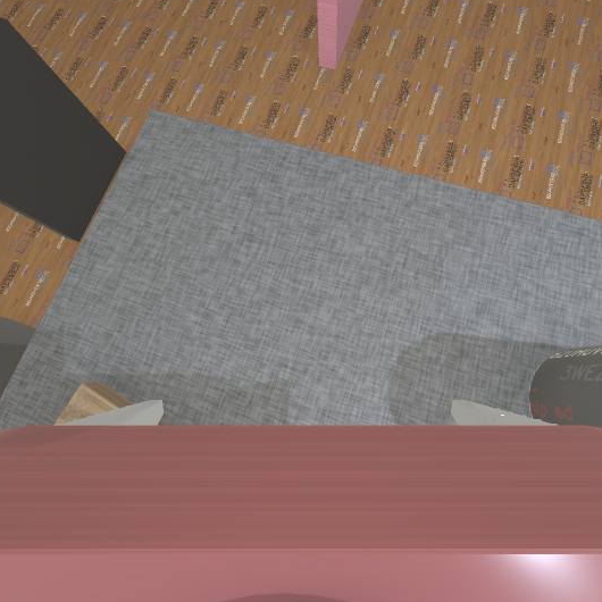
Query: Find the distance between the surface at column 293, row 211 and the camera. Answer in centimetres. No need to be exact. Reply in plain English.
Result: Roughly 24 cm from the viewpoint.
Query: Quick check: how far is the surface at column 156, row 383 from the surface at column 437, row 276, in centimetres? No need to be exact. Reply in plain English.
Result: ~21 cm
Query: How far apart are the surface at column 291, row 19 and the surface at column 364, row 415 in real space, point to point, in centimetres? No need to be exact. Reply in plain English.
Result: approx 200 cm
